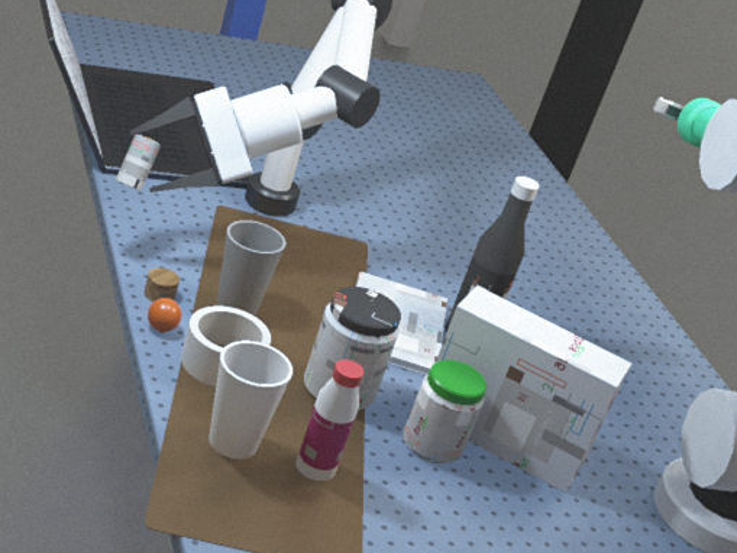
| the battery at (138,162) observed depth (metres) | 1.55 |
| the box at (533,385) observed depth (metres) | 1.45 |
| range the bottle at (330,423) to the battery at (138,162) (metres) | 0.43 |
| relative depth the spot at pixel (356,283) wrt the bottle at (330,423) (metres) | 0.41 |
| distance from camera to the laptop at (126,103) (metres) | 1.97 |
